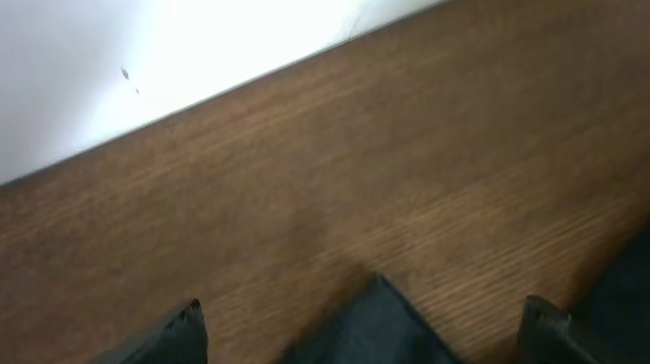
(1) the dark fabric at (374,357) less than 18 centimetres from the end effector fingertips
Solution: Yes.
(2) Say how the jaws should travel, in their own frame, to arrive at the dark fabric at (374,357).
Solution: Right: 0.4 centimetres; down: 5.9 centimetres; forward: 3.8 centimetres.
